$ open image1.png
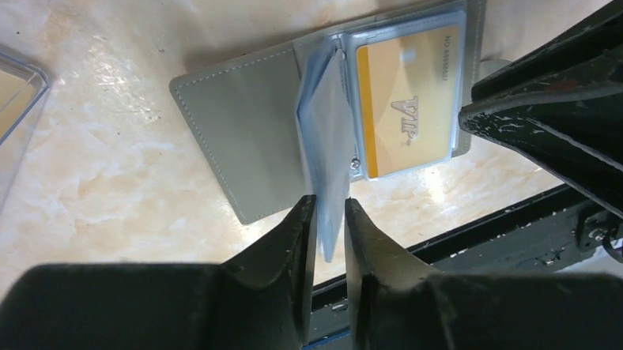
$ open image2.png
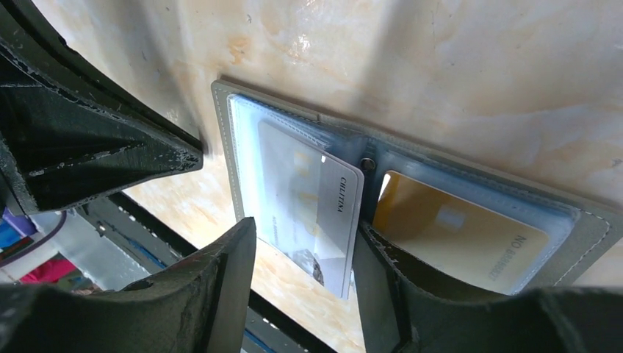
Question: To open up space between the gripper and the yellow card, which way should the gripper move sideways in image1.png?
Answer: Left.

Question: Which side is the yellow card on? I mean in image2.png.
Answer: Right.

